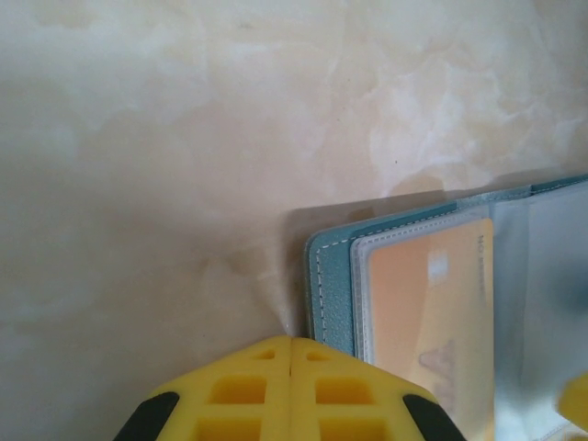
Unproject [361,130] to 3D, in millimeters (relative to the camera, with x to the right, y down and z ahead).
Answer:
(20, -26, 100)

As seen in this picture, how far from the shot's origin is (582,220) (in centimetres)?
14.8

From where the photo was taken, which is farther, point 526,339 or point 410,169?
point 526,339

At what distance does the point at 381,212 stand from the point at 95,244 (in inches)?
2.94

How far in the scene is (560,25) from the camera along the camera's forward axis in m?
0.141

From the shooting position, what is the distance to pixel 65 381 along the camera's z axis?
0.071 metres

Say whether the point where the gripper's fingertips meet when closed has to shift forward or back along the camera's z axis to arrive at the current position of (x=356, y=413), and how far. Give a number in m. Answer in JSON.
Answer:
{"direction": "back", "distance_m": 0.035}

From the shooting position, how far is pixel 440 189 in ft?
0.383

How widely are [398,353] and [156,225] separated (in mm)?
73

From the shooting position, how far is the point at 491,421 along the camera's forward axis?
125mm

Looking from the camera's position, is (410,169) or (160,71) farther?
(410,169)

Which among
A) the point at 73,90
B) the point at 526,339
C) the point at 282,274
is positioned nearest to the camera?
the point at 73,90

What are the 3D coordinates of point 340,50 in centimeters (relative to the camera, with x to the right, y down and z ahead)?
(1.4, -4.5, 9.4)

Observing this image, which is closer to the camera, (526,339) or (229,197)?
(229,197)

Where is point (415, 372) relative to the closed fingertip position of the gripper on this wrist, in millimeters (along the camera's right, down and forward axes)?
(36, 9, 11)

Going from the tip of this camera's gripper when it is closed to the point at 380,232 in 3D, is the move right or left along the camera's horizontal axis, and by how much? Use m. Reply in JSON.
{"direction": "right", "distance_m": 0.024}

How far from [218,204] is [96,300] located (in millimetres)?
32

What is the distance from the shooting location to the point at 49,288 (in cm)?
6.8

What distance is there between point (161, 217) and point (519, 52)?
0.452 ft

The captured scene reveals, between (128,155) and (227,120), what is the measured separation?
2.3 cm

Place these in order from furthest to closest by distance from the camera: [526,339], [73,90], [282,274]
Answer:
[526,339] > [282,274] > [73,90]

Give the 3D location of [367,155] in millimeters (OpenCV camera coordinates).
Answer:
(22, -19, 101)

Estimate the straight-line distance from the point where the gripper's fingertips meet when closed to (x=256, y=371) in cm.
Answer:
2.4

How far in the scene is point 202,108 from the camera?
79 millimetres

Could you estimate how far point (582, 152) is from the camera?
0.521 ft

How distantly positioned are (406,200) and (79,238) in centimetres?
8.7

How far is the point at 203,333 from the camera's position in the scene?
0.083 meters
